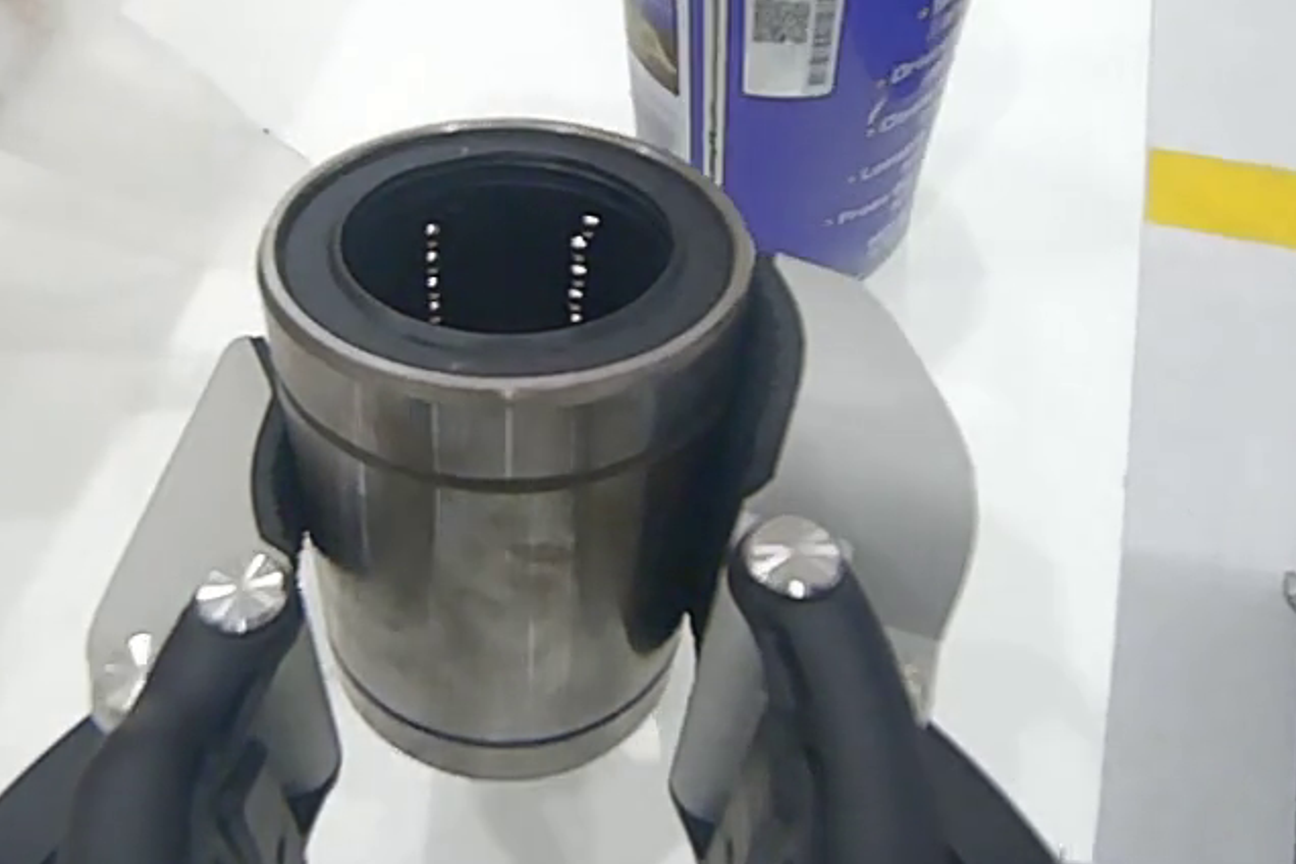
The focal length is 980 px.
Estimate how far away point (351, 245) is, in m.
0.11
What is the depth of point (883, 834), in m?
0.07
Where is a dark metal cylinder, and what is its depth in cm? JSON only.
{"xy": [494, 644], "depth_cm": 10.4}
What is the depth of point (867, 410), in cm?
9.0
